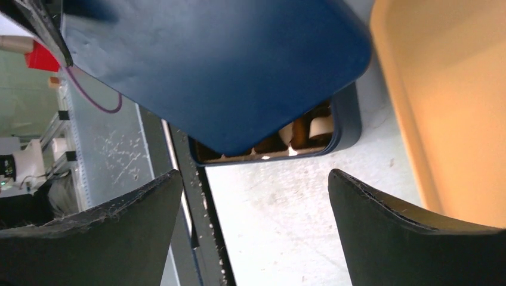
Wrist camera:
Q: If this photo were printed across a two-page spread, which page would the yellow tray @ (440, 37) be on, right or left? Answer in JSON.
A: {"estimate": "right"}
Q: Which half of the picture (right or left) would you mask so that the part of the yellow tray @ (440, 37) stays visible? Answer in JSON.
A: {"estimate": "left"}
